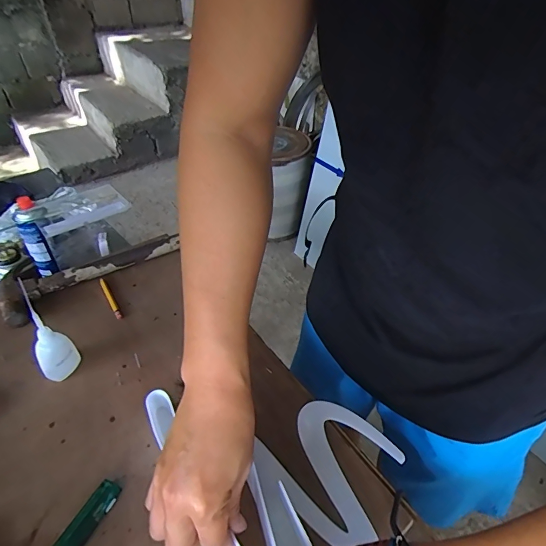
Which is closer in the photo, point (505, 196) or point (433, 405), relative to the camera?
point (505, 196)

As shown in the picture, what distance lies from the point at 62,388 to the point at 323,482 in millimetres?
345

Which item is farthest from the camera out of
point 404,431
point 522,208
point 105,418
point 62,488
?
point 404,431

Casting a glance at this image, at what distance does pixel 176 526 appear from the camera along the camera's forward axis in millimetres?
319

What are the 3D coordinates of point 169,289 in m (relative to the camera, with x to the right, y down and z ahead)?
(-0.167, 0.025, 0.652)

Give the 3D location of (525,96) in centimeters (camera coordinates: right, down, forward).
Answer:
(12.0, -8.4, 16.9)

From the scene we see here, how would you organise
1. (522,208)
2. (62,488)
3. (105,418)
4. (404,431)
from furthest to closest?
(404,431)
(105,418)
(62,488)
(522,208)

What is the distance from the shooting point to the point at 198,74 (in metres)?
0.318

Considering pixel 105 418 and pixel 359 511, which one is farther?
pixel 105 418

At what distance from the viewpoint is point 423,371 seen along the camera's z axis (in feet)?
1.414

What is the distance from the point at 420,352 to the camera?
0.417 meters

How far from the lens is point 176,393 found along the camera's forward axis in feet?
1.713

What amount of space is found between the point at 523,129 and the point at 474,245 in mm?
84

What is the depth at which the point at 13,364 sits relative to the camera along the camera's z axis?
1.815 feet

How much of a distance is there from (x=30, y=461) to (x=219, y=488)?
0.274 meters

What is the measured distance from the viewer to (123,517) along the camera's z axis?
0.418 meters

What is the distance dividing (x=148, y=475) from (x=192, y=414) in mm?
164

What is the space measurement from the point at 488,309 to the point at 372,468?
0.865 feet

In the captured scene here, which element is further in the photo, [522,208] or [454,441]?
[454,441]

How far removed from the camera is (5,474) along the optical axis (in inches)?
17.90

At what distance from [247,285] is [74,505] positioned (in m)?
0.291

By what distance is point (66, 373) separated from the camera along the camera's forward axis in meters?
0.535

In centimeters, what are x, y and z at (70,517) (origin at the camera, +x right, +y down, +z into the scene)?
(-19.9, 24.1, 42.0)
